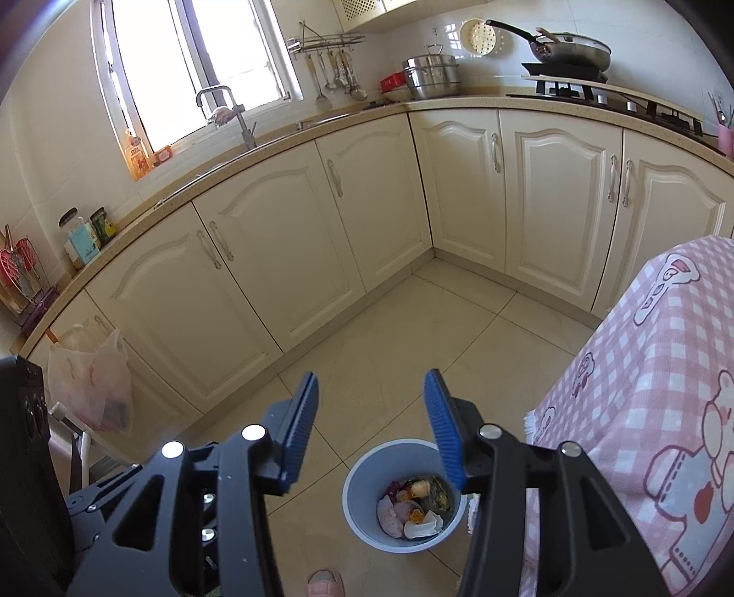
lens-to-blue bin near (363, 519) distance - 49.0 cm.
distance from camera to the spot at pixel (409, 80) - 108.3 cm.
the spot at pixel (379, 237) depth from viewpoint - 115.0 cm.
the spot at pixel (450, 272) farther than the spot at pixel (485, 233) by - 25.5 cm.
